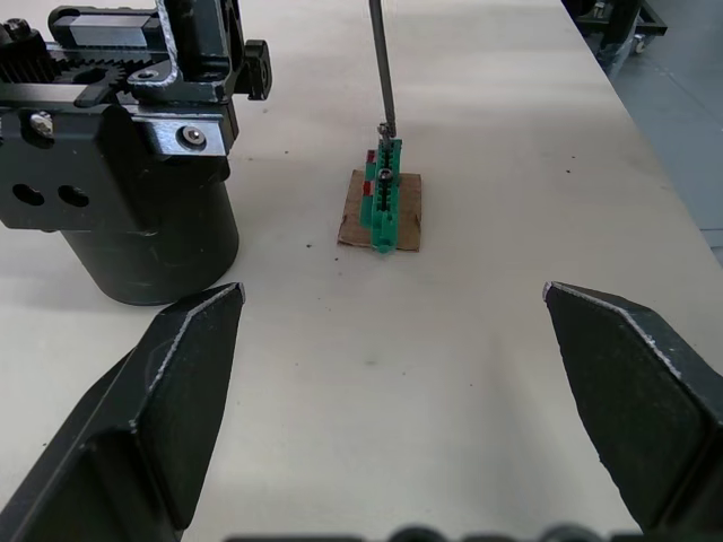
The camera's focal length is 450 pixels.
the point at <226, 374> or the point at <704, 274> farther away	The point at <704, 274>.
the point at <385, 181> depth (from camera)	15 cm.
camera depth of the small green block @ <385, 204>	15 cm.
